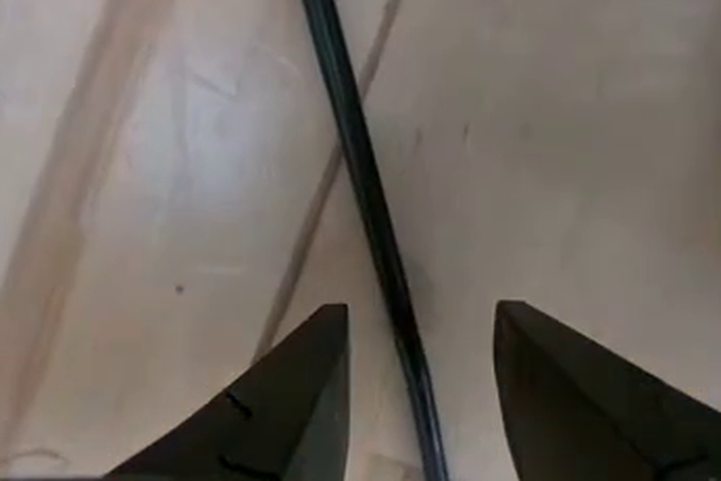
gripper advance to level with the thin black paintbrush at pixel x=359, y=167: 2.3 centimetres
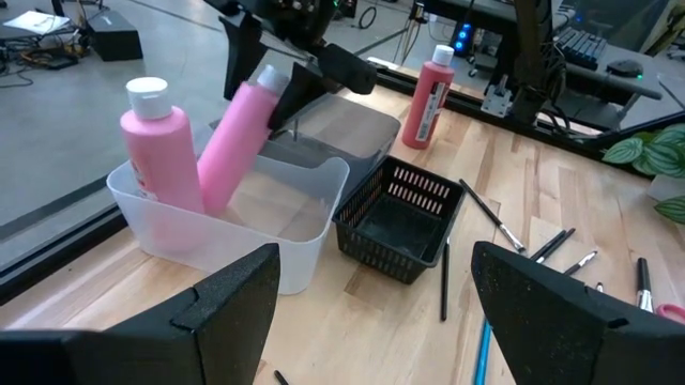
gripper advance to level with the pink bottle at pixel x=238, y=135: 24.6 centimetres
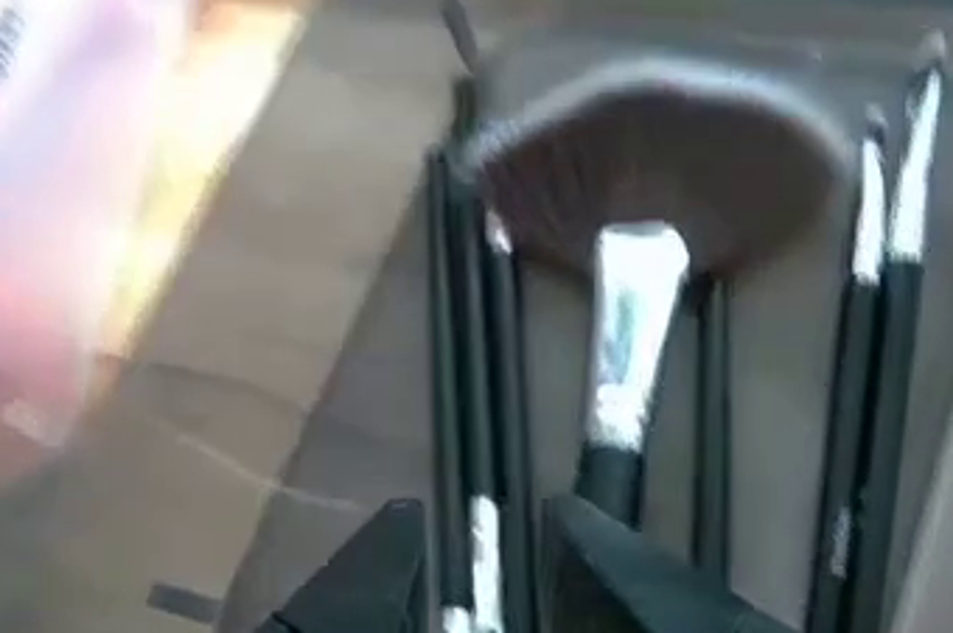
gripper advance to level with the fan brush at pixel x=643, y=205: 10.1 centimetres
